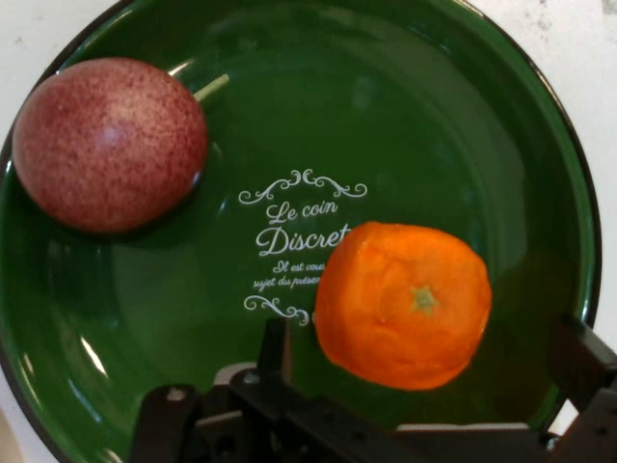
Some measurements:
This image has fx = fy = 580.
[INFO] mandarin pixel: [405, 304]
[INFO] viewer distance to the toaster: Not in frame
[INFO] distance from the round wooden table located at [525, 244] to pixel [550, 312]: No round wooden table in this image
